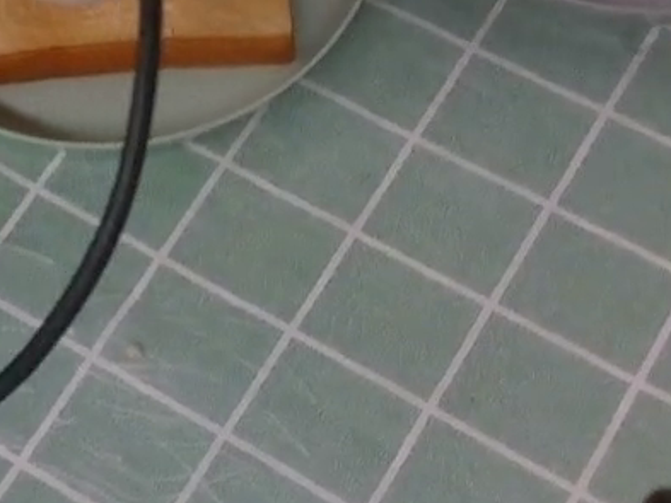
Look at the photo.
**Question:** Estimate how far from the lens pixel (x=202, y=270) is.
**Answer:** 50.6 cm

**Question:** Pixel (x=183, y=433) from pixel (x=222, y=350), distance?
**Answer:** 3.1 cm

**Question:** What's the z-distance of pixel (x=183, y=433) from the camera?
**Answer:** 48.2 cm

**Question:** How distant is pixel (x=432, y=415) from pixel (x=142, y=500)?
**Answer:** 9.3 cm

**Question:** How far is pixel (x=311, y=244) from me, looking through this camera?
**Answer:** 51.1 cm

